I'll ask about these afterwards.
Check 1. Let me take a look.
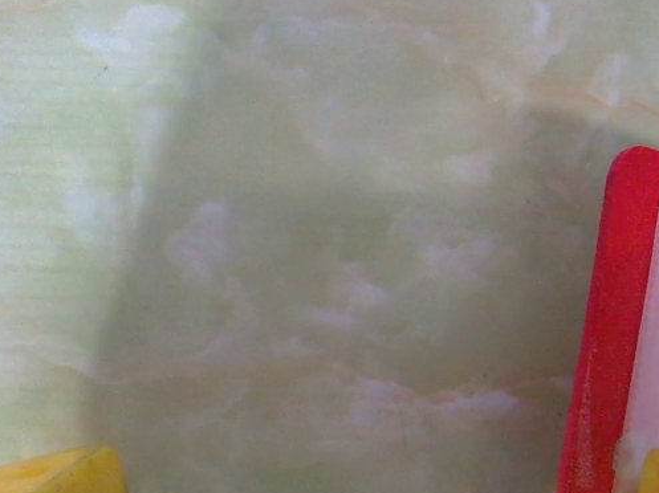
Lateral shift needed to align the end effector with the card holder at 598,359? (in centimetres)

Right by 4.5 cm.

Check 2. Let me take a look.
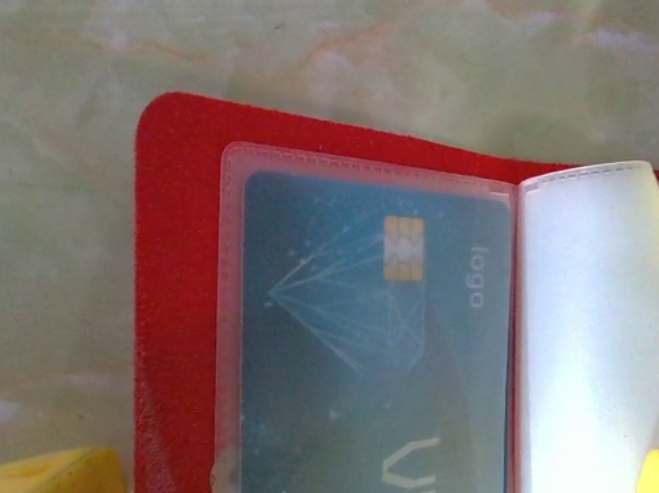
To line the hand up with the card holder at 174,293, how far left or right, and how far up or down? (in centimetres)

Left by 2.9 cm, then up by 3.5 cm.

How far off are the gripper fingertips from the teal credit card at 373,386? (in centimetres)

1.2 cm.

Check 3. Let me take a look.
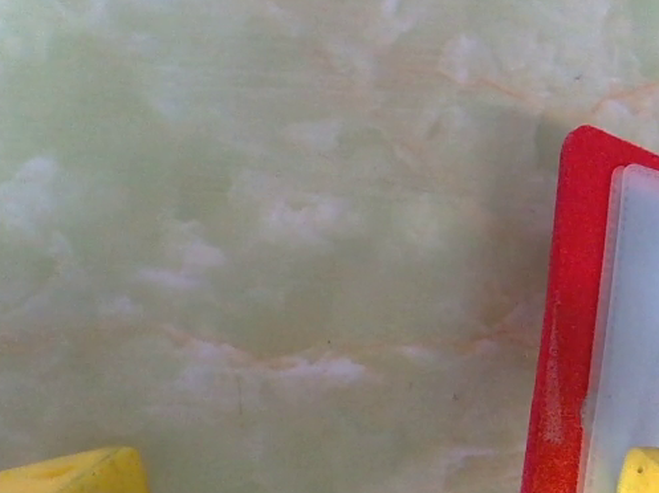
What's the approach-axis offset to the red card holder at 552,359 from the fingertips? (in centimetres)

1.8 cm.

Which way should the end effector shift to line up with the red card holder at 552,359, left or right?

Right.

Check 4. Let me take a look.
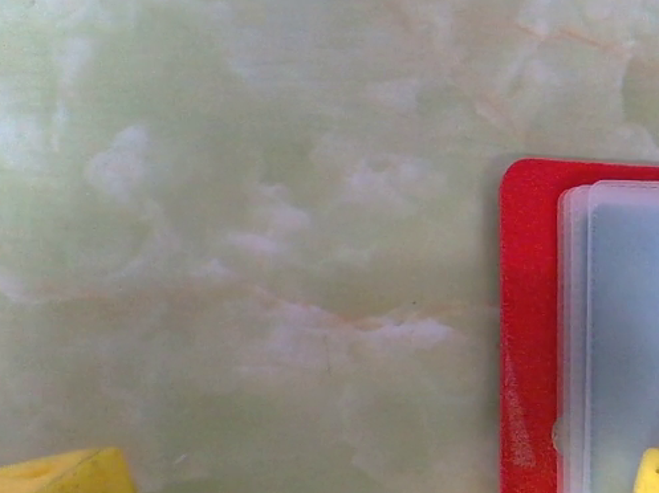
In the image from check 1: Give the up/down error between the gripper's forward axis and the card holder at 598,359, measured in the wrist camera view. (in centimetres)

Up by 0.6 cm.

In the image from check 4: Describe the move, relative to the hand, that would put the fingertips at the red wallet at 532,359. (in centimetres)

Right by 3.0 cm, then up by 0.8 cm, then forward by 1.5 cm.

